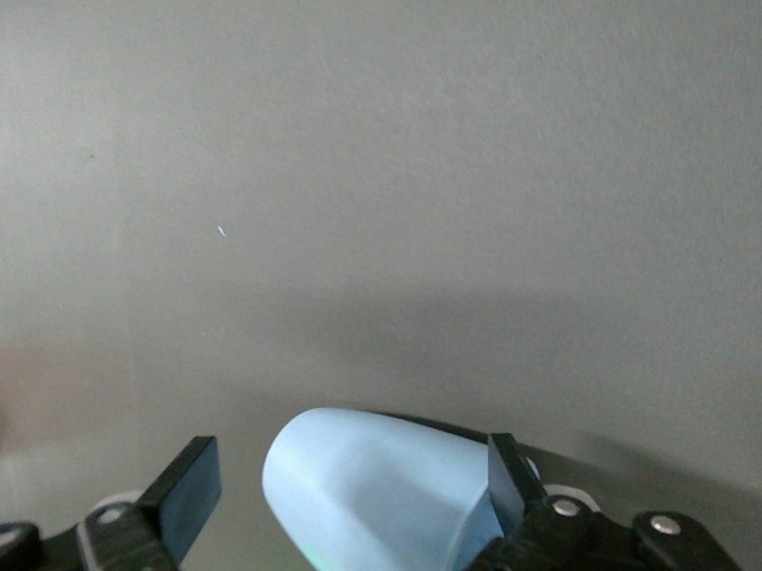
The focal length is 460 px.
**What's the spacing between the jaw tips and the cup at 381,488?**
My estimate: 0.013 m.

